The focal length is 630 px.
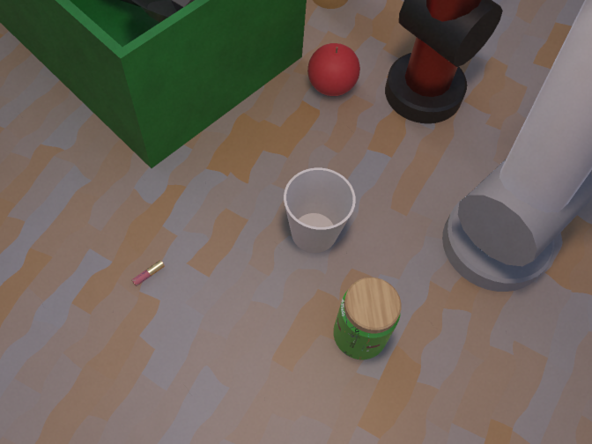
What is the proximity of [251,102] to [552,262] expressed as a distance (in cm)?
47.1

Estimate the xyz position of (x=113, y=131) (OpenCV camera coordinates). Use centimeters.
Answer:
(-26.4, -13.1, 90.2)

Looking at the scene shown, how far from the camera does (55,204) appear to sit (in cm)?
84.2

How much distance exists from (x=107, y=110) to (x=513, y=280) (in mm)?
573

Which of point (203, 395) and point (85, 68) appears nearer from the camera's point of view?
point (203, 395)

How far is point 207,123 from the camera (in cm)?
90.8

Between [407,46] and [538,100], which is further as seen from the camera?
[407,46]

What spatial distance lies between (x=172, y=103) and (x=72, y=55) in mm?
145

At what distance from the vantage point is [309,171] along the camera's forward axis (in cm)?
77.9

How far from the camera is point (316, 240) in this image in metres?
0.78

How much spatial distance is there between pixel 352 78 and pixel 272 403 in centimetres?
46.3

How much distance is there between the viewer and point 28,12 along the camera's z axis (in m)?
0.84

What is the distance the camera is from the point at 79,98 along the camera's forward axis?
0.92m

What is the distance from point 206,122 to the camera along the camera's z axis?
0.90 metres

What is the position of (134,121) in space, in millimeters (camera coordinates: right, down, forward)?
(-205, -128, 792)

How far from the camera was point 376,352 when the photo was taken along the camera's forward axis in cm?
74.4

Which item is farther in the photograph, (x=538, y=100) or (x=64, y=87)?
(x=64, y=87)

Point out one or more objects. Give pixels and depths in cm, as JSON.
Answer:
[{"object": "cup", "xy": [318, 208], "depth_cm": 84.0}, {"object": "jar", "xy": [366, 318], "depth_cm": 67.2}, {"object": "battery", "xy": [148, 273], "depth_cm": 79.0}]
